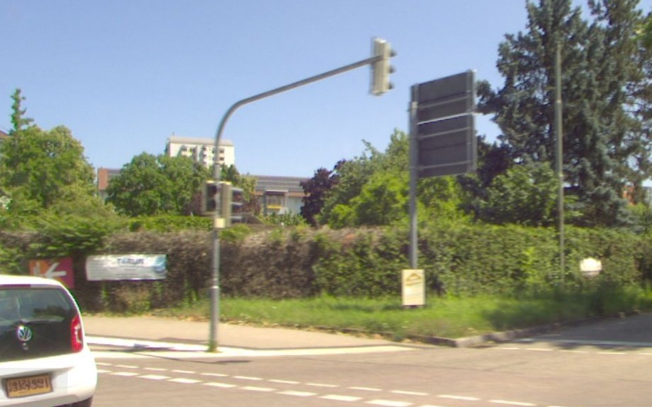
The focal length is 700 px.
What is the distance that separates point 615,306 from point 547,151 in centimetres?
1315

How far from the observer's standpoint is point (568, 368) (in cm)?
1038

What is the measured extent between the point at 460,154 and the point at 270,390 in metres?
9.41

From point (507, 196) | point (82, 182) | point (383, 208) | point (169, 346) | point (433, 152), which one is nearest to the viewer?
point (169, 346)

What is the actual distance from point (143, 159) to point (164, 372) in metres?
68.8

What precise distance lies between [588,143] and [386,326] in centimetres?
1878

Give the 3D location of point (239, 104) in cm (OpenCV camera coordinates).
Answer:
(-158, -178, 1376)

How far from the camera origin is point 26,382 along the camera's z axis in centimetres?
625

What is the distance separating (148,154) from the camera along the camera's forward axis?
78.2 metres

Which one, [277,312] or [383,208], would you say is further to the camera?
[383,208]

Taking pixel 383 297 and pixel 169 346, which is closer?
pixel 169 346

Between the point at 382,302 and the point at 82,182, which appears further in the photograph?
the point at 82,182

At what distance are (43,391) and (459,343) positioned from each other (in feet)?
30.6

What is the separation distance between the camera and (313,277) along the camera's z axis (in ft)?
68.1

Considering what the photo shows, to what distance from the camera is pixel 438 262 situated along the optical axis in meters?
21.8

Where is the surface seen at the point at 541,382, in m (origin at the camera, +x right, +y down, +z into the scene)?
(2.94, 2.34, 9.12)

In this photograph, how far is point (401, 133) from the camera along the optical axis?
50.2 metres

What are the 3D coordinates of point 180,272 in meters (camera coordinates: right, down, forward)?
(-4.11, 1.91, 20.76)

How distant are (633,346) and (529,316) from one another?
3348 millimetres

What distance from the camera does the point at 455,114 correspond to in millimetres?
17032

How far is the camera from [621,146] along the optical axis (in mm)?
40544

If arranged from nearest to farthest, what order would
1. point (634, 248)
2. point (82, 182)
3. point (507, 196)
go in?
point (507, 196) → point (634, 248) → point (82, 182)

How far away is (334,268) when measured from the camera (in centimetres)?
2074
